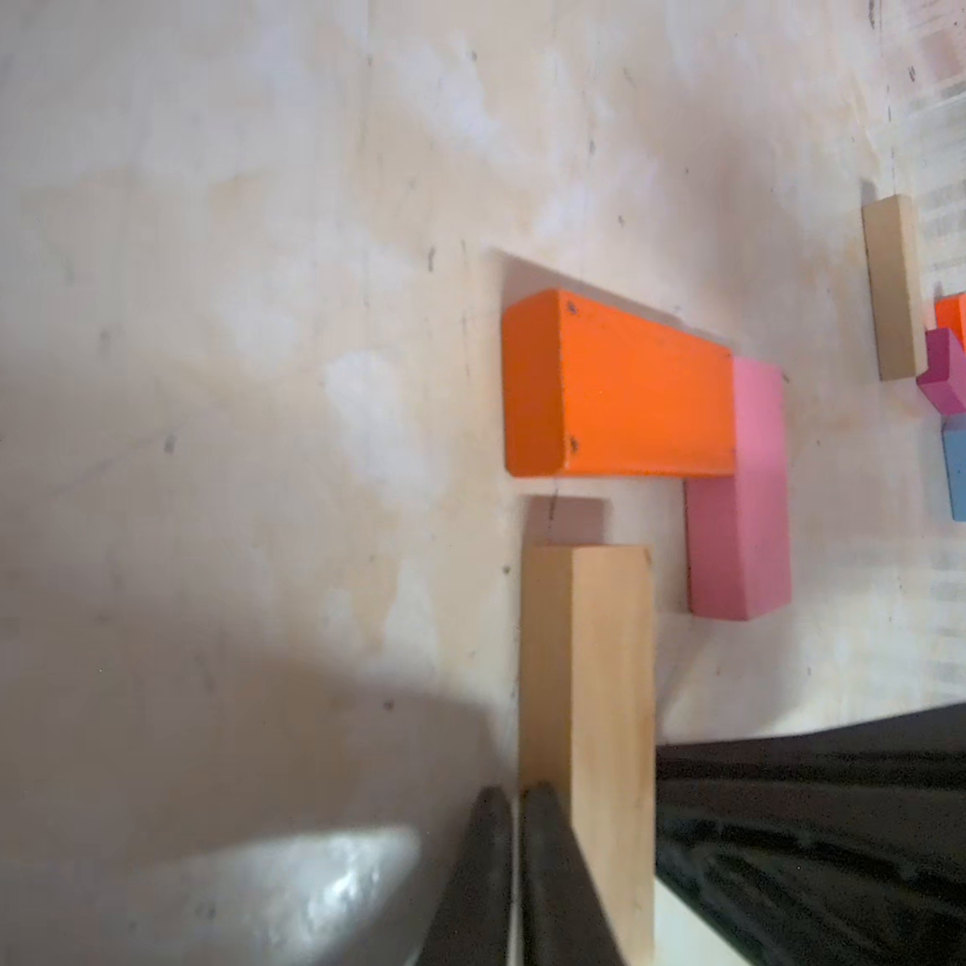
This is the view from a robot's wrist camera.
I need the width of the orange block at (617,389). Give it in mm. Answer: 28
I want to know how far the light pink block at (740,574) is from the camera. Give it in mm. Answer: 135
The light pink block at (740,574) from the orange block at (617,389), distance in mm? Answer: 60
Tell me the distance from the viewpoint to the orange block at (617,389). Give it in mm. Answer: 102
